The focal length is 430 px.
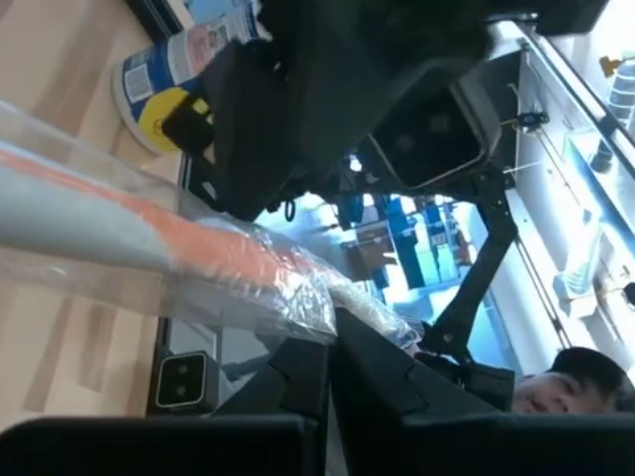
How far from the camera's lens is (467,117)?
185 mm

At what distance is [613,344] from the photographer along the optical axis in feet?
12.774

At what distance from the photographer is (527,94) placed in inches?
179.84

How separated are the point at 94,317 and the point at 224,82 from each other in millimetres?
251

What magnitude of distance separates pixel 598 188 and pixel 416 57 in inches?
171.19

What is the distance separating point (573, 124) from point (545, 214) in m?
0.905

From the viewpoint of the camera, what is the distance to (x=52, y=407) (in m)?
0.262

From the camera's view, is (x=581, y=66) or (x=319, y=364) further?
(x=581, y=66)

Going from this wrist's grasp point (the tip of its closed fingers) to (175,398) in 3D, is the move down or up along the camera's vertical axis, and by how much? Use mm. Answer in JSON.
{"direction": "down", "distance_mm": 112}

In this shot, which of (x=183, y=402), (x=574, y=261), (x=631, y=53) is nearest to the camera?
(x=183, y=402)

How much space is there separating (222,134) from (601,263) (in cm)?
457.1

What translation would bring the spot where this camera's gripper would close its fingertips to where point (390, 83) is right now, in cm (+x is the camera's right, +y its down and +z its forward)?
(1.8, -6.5, 1.7)

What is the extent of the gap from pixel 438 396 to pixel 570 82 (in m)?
4.071

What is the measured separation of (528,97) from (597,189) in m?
1.316

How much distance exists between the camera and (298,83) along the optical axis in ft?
0.366

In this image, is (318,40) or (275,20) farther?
(275,20)

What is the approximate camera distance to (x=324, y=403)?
0.206 feet

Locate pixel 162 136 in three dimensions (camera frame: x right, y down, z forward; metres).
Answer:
(-0.163, -0.106, 0.440)

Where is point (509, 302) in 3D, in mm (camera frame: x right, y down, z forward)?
(1936, 650, 4438)

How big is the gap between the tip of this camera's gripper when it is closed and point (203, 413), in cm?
27.8

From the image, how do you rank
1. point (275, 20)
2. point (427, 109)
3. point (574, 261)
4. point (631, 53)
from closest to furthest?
1. point (275, 20)
2. point (427, 109)
3. point (631, 53)
4. point (574, 261)

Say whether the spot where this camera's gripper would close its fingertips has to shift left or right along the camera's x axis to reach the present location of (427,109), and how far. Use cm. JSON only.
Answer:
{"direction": "right", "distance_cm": 4.5}

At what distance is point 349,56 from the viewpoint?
11.8 cm

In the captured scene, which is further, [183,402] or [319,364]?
[183,402]

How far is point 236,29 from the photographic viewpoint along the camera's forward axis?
39.1cm

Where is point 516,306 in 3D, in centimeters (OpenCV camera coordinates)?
(198.8, 68.5, 440.8)

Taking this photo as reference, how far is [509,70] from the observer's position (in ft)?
15.376
